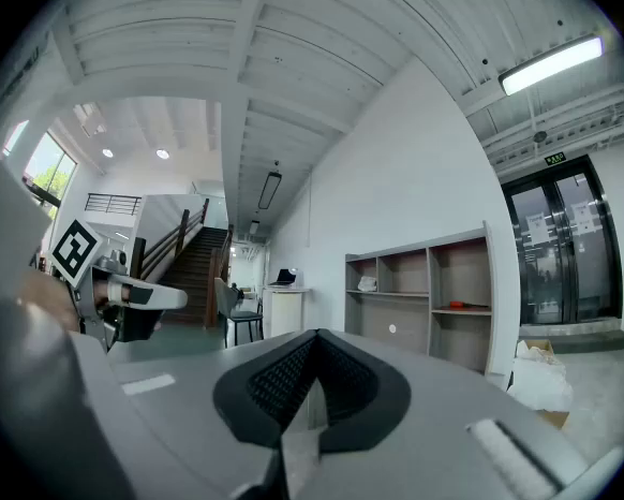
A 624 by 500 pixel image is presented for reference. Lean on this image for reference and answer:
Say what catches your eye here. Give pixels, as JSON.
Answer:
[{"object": "green sign", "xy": [554, 160]}]

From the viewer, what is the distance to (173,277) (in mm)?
2976

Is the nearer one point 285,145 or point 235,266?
point 285,145

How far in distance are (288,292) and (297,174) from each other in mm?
1558

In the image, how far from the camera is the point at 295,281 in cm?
205.9

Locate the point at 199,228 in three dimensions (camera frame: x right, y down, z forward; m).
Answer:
(-3.412, -0.680, 4.427)

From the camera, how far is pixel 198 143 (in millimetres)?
2817

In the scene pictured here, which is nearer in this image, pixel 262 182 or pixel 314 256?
pixel 314 256

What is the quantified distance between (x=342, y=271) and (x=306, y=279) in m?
0.68

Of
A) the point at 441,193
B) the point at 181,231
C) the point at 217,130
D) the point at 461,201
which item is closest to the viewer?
the point at 461,201

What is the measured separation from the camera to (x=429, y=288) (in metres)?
0.50

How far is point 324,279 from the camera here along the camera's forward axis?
1405mm

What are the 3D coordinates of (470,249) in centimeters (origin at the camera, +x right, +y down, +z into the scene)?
(56.3, -0.6, 43.1)

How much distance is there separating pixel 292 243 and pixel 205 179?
3.87 meters

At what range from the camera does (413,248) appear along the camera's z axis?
570 mm

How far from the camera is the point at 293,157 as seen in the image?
5.743 ft

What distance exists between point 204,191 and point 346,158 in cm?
524.3

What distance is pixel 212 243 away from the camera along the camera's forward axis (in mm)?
4147
